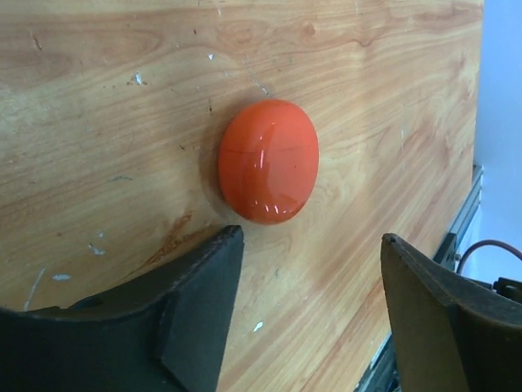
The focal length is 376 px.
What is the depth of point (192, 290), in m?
0.099
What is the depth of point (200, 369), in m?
0.108
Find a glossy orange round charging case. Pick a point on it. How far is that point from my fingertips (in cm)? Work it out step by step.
Where the fingertips would meet: pixel (306, 238), depth ≈ 14.9 cm
Glossy orange round charging case: pixel (268, 160), depth ≈ 13.4 cm
Forward = object depth - fingertip depth = 13.4 - 14.9 = -1.5 cm
Right of the fingertips ≈ -1.4 cm
Down from the fingertips ≈ -3.0 cm
Straight-line distance = √(forward² + right² + down²) = √((-1.5)² + (-1.4)² + (-3.0)²) = 3.6 cm
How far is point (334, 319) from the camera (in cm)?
24.4
